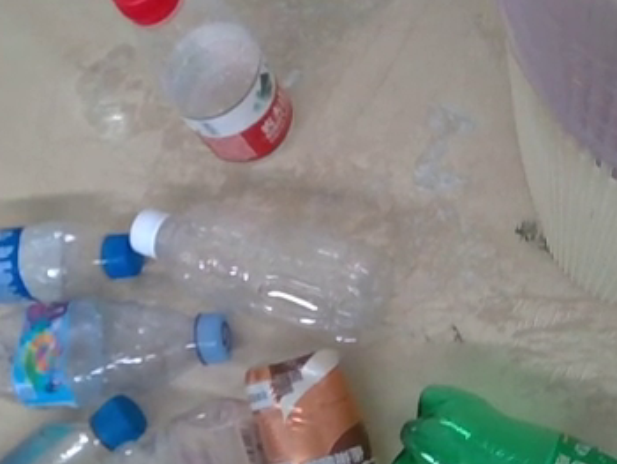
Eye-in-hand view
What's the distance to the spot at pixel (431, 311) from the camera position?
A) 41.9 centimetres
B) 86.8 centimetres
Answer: A
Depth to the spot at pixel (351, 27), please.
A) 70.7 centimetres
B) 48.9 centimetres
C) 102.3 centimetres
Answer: B
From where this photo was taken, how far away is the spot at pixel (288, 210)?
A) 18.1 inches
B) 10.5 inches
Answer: A
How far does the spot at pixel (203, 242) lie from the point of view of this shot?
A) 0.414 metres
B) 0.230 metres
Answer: A
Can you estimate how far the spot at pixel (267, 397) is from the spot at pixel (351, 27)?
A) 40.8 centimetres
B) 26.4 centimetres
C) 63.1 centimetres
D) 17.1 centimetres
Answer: B
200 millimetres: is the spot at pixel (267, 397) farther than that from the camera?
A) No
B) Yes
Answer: B
